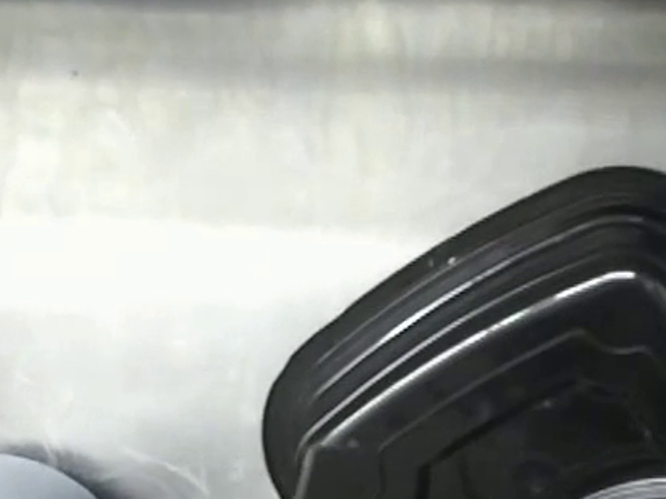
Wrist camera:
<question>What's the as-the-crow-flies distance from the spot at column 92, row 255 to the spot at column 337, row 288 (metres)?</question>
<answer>0.074m</answer>
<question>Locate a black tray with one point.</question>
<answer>column 554, row 389</answer>
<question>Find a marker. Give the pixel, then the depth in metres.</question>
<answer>not in frame</answer>
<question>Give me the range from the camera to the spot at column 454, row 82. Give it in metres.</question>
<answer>0.334m</answer>
